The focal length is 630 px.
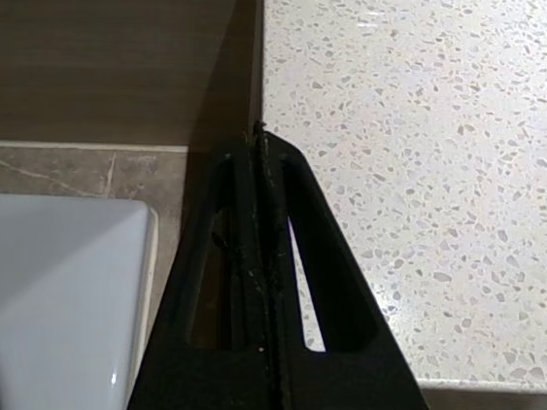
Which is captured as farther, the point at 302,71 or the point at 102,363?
the point at 102,363

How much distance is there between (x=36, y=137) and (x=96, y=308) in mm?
194

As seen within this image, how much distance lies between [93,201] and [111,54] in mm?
136

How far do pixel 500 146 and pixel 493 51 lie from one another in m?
0.067

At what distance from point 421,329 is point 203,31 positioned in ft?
1.027

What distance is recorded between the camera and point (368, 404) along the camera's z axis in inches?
3.11

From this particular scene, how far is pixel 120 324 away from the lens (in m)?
0.493

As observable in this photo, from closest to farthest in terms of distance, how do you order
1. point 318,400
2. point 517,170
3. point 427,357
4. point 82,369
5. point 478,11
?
point 318,400
point 427,357
point 517,170
point 478,11
point 82,369

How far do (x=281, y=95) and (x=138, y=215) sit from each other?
0.265m

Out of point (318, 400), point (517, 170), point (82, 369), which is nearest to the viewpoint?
point (318, 400)

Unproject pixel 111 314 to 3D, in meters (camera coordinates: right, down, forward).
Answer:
(-0.131, 0.087, 0.497)

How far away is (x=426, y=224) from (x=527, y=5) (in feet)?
0.556

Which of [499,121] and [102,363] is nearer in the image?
[499,121]

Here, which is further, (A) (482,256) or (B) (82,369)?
(B) (82,369)

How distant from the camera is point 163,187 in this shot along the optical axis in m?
0.577

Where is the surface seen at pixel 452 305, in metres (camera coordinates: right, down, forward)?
(0.073, 0.041, 0.272)

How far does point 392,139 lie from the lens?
0.318 m

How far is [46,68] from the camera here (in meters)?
0.515

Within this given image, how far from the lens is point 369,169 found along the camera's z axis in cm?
30.8

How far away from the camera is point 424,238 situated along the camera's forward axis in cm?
28.9

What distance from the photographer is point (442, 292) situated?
27.4cm

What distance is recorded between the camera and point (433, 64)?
34.8 centimetres

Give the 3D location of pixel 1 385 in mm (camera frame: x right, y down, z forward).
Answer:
(-206, 136, 461)
